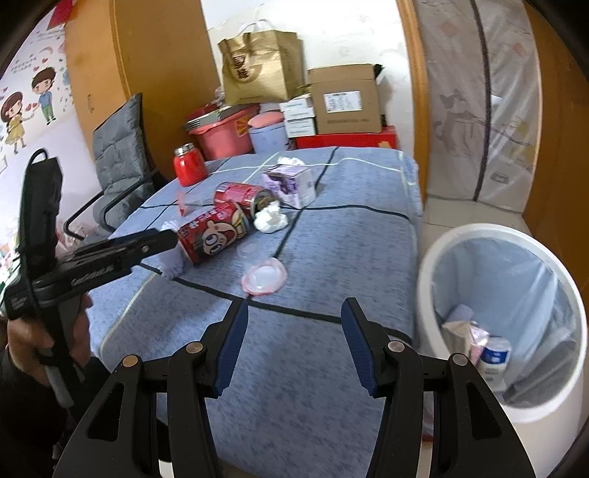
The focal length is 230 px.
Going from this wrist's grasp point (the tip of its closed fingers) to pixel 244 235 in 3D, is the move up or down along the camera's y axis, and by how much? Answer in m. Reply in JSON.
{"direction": "up", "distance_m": 0.051}

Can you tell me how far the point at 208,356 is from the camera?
0.236 ft

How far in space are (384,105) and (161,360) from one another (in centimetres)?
102.5

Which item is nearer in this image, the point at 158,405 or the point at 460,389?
the point at 460,389

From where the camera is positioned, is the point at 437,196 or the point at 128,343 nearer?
the point at 128,343

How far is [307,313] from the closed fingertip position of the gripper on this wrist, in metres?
0.058

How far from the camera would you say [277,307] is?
19.5 cm

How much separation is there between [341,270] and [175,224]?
25.6 cm

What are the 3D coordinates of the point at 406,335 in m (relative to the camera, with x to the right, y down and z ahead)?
(0.091, 0.070, 0.155)

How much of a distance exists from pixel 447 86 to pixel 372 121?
23.44 inches

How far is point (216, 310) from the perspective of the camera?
0.203 metres

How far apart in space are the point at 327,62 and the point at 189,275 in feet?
3.205

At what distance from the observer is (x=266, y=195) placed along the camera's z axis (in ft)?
0.989

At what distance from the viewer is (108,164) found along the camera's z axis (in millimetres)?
609

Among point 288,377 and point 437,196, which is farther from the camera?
point 437,196

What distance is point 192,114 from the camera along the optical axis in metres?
0.824

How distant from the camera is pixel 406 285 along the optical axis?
189 millimetres

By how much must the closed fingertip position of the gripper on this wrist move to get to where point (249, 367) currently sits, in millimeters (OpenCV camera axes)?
(-34, 55, 24)

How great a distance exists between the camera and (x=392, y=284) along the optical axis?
0.191m

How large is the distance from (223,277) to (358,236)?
0.155 metres

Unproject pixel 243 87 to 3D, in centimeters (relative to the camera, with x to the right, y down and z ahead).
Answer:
(-19.0, -62.6, 71.1)

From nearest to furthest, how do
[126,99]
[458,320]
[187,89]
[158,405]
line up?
[158,405] → [458,320] → [126,99] → [187,89]

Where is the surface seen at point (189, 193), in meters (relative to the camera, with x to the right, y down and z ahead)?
(-0.236, -0.122, 0.471)

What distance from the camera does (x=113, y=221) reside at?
1.724 feet

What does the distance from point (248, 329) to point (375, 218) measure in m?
0.193

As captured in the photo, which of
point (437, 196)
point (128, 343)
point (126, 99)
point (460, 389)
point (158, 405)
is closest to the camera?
point (460, 389)

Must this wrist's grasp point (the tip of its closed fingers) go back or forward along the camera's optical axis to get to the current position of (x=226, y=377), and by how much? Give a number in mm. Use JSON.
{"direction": "back", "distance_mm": 58}
